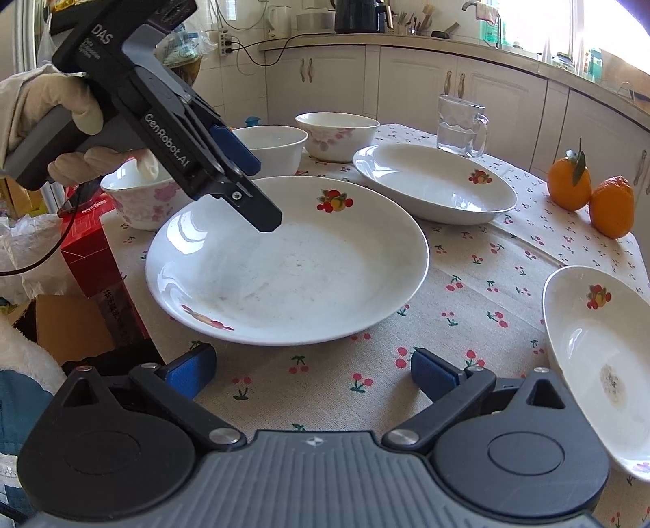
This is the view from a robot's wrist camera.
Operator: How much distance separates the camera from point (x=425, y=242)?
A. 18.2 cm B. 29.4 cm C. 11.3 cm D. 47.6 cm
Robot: A
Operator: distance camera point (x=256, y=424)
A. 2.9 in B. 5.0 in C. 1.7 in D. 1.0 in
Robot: B
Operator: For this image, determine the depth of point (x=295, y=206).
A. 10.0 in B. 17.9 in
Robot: A
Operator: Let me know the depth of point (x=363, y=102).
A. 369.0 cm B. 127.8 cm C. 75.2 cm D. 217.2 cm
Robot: B
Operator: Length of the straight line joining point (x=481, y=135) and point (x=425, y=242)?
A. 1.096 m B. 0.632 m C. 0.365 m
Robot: C
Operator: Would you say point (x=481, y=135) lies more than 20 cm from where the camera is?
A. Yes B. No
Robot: A
